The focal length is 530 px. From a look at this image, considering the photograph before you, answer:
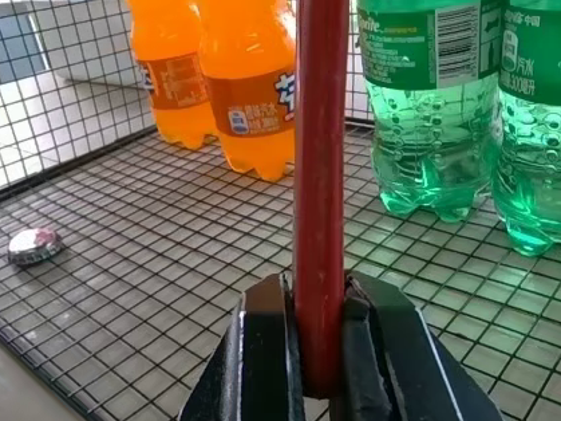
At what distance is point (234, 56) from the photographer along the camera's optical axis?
0.920 ft

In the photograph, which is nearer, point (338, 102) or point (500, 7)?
point (338, 102)

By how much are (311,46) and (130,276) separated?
0.196m

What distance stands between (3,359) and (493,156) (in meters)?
0.222

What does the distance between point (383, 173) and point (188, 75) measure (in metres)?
0.158

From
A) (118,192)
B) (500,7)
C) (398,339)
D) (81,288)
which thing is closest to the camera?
(398,339)

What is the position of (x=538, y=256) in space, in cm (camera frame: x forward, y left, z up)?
(22.4, -10.8, -1.9)

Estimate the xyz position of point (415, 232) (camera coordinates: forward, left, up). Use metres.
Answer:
(0.253, -0.064, -0.011)

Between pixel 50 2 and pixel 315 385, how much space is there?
1.859 feet

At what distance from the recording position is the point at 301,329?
7.6 centimetres

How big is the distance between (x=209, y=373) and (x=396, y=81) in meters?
0.181

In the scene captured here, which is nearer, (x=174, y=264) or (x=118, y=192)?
(x=174, y=264)

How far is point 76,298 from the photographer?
23.7cm

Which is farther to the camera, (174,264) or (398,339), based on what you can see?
(174,264)

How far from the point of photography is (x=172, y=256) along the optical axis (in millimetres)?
258

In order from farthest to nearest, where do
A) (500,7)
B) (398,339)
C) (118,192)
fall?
(118,192) > (500,7) > (398,339)

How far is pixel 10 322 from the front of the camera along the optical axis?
22.8 cm

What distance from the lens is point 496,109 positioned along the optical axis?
0.219 m

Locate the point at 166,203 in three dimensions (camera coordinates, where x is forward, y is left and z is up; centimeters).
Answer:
(31.2, 6.7, 0.4)

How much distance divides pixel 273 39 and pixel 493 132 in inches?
4.77

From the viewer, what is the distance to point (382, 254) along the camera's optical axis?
24.1 centimetres

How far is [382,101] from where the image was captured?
0.237 metres

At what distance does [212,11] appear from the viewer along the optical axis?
0.920 ft
